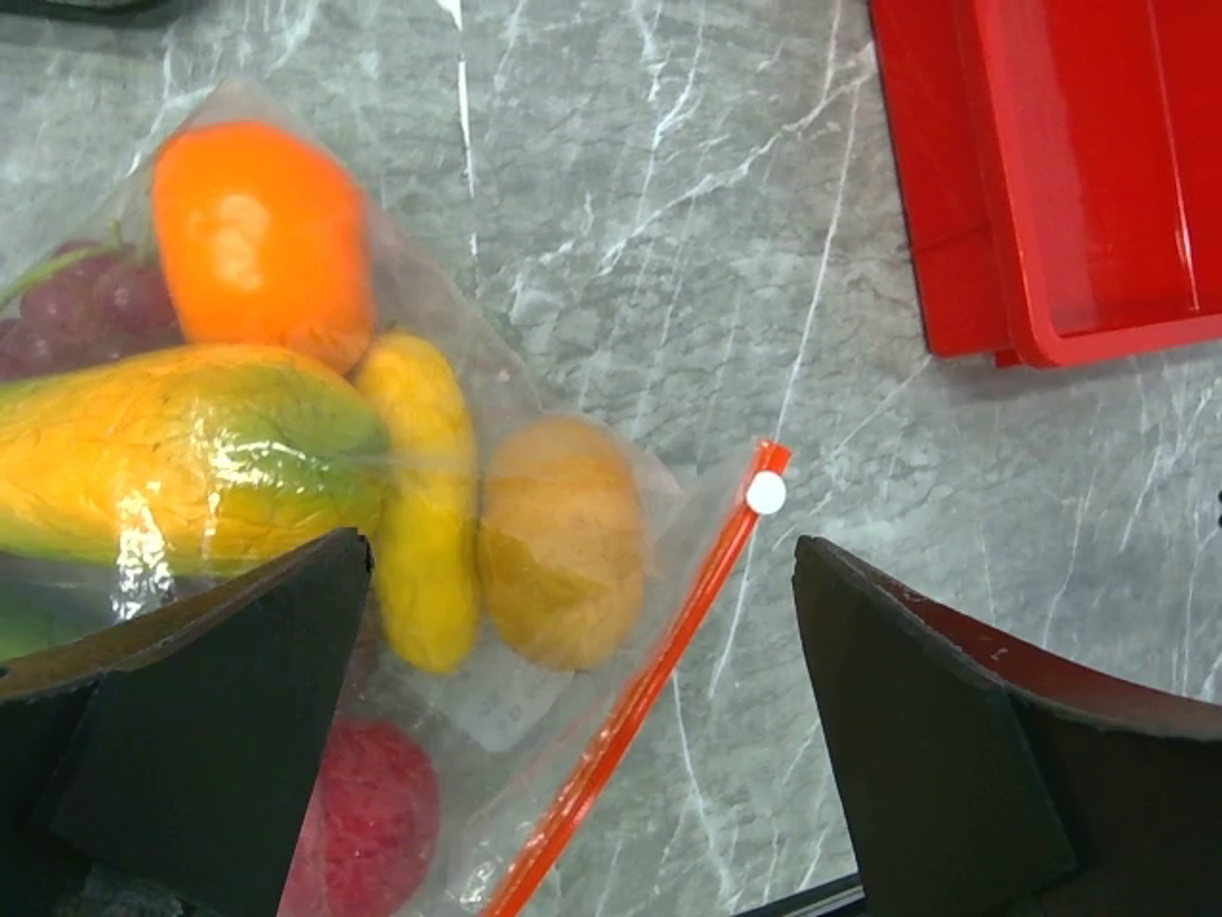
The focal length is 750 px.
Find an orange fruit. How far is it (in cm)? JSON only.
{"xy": [256, 211], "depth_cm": 20.6}
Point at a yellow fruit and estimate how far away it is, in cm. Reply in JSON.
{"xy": [426, 530], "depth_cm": 25.2}
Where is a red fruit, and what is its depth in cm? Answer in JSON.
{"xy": [379, 801], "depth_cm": 23.4}
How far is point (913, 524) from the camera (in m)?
0.403
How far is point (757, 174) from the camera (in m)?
0.372
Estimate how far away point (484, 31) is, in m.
0.318
